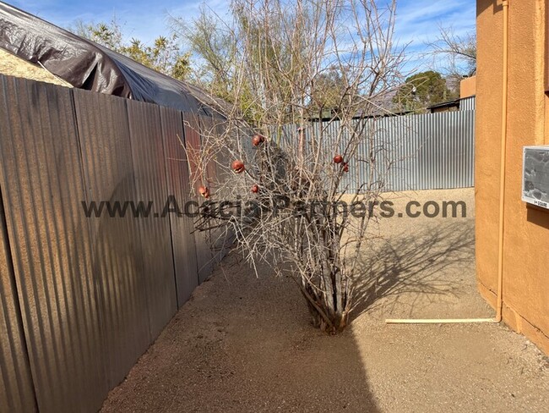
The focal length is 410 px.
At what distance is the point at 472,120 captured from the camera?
1182 cm

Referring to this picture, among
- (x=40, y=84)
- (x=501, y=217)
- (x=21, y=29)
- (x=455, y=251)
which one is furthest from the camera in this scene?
(x=455, y=251)

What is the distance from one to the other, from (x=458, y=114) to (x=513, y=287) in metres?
9.50

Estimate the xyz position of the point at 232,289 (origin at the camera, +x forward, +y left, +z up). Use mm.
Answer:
(5055, 517, -1028)

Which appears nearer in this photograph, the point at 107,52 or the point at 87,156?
the point at 87,156

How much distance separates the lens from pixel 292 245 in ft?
11.8

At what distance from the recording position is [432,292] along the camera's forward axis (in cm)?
448

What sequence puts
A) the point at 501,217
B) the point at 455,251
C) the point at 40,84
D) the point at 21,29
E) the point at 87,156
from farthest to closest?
1. the point at 455,251
2. the point at 21,29
3. the point at 501,217
4. the point at 87,156
5. the point at 40,84

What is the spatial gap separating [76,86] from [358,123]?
288cm

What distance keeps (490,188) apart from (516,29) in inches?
54.7

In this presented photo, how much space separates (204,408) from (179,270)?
1.92 metres

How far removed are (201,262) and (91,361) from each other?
109 inches

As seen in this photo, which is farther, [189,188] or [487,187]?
[189,188]

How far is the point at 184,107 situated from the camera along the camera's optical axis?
6406 millimetres

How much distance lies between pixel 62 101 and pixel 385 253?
5.00 metres

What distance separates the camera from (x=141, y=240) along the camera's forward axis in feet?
11.6

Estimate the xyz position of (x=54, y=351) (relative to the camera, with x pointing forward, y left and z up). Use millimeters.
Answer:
(2264, 1218, -802)

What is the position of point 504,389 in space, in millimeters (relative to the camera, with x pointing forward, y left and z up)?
(2762, -1554, -1235)

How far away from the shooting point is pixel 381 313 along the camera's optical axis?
4031 mm

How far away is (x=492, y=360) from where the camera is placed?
3.11 m

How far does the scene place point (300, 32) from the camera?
10.4 feet

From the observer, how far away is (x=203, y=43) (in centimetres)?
1028

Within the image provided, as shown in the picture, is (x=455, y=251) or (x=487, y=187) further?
(x=455, y=251)
